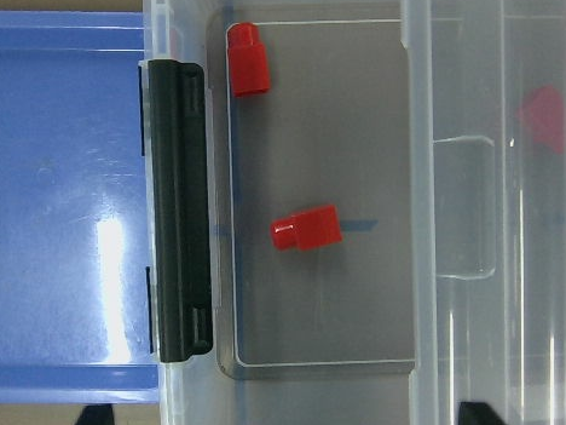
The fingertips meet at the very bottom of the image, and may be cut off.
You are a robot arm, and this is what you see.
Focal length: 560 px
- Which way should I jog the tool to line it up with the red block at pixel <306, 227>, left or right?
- Right for the red block at pixel <306, 227>.
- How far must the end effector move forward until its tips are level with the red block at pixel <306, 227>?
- About 31.1cm, forward only.
